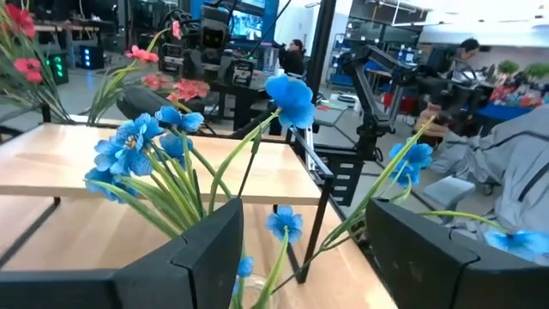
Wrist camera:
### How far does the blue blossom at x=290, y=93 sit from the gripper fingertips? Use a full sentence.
Measured from the fingertips, the blue blossom at x=290, y=93 is 8.4 cm away.

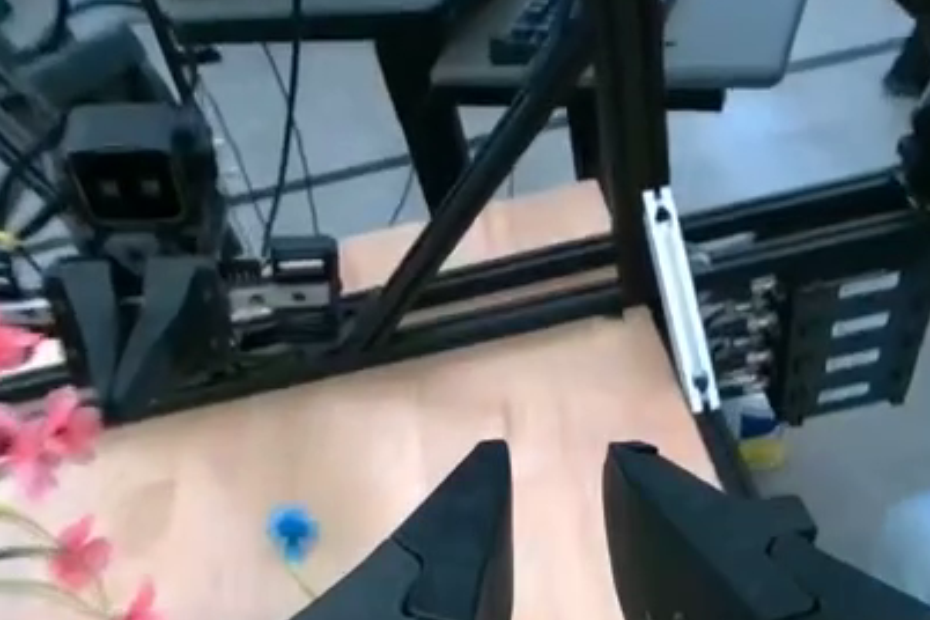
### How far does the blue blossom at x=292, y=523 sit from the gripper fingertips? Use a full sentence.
Measured from the fingertips, the blue blossom at x=292, y=523 is 43.0 cm away.

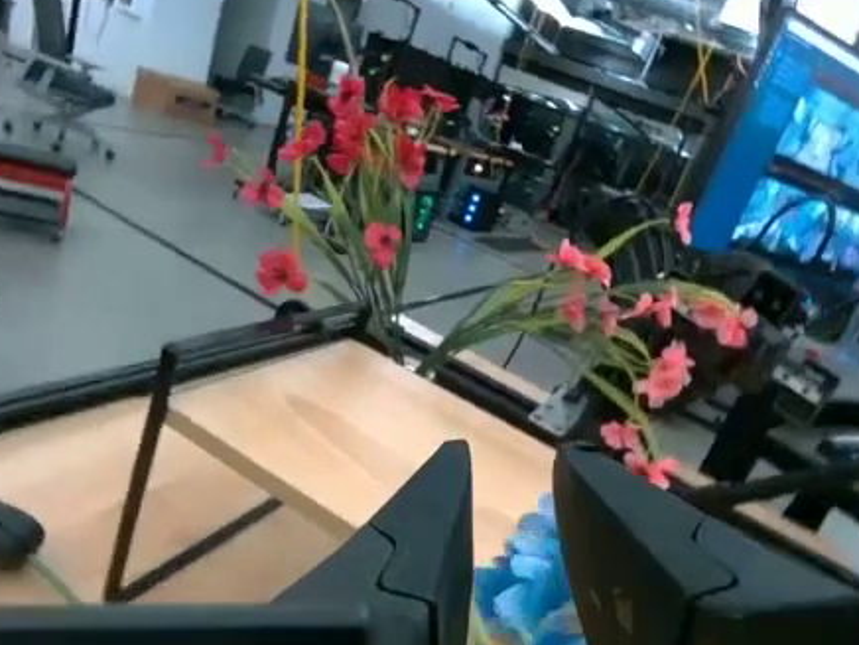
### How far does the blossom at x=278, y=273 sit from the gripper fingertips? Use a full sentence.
Measured from the fingertips, the blossom at x=278, y=273 is 35.7 cm away.

